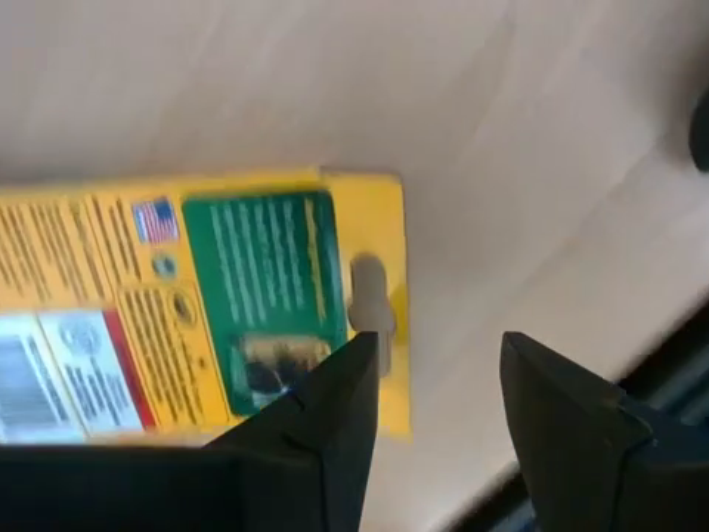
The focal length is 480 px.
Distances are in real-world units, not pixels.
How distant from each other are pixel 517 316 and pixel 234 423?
8.2 cm

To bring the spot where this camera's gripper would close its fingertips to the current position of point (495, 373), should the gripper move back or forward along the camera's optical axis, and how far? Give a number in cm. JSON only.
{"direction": "forward", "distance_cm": 2.8}

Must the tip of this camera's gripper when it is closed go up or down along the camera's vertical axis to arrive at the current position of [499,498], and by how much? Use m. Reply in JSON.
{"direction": "down", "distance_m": 0.059}

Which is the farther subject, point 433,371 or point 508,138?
point 433,371

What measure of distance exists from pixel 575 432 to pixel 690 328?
90 millimetres

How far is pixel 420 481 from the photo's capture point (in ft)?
0.506

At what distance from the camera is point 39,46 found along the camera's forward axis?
106 mm

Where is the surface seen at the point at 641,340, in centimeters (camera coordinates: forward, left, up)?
(13.2, -8.4, -2.2)

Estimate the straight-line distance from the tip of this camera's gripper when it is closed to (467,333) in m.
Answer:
0.026

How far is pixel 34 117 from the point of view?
112 mm

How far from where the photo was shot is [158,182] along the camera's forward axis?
0.108 meters

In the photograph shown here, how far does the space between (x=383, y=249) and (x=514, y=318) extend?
0.145ft

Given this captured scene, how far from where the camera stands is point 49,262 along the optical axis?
0.375 feet

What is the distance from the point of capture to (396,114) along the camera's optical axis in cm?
10.9

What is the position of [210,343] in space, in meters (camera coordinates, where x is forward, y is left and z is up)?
(0.121, 0.035, -0.019)

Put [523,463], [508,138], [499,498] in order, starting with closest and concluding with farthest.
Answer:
[523,463]
[508,138]
[499,498]

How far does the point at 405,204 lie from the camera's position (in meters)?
0.117

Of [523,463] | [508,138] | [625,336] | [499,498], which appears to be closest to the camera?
[523,463]

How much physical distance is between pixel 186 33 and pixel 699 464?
4.52 inches

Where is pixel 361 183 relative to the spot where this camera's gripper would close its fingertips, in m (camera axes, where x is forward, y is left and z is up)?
(0.001, 0.018, 0.039)

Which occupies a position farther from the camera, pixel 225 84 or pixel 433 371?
pixel 433 371

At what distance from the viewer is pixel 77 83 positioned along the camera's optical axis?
0.109 metres

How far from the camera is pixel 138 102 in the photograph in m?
0.110

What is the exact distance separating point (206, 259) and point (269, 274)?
0.015m

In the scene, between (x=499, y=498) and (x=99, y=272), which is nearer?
(x=99, y=272)

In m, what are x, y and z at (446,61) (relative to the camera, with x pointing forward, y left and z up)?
(0.104, -0.020, 0.045)

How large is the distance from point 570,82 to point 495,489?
0.421 ft
